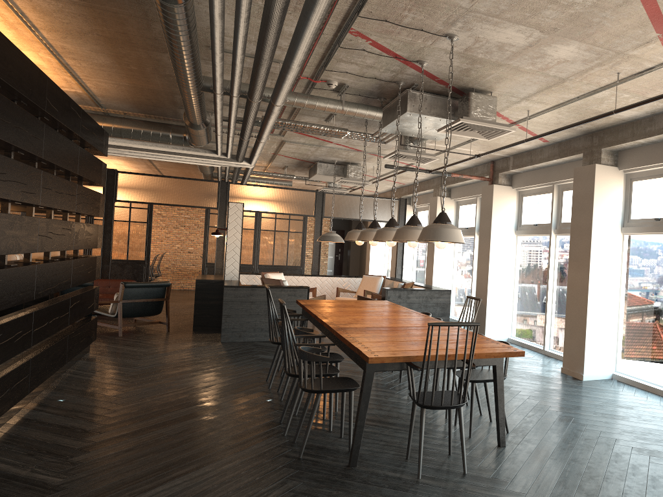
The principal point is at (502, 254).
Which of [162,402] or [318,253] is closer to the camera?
[162,402]

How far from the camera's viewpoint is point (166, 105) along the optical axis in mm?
6621

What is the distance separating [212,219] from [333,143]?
5.55m

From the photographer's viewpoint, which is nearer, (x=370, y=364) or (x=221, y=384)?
(x=370, y=364)

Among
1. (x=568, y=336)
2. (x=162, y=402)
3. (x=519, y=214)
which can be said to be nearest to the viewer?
(x=162, y=402)

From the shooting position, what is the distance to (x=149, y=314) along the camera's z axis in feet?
27.3

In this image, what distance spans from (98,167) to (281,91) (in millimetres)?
3619

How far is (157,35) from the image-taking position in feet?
14.3

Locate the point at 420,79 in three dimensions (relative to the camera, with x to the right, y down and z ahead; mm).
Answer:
(-706, -1497, 4614)

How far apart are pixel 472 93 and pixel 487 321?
4.72 meters

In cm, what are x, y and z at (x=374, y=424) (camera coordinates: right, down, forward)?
(-107, 144, 455)

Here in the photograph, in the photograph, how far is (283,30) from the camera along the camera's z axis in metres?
4.10

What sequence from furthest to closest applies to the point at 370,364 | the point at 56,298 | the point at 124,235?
the point at 124,235, the point at 56,298, the point at 370,364

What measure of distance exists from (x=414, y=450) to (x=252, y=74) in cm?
307

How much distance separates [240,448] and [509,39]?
357 centimetres

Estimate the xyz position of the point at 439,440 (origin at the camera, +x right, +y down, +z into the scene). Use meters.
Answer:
(-0.49, 1.47, 4.24)

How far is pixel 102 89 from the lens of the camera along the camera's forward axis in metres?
6.07

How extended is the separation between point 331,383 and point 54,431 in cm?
208

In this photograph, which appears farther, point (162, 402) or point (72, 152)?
point (72, 152)

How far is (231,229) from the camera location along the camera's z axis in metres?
8.86

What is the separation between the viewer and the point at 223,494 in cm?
315

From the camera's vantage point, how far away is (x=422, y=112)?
17.9ft

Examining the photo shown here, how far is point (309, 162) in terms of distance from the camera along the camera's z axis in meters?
10.7
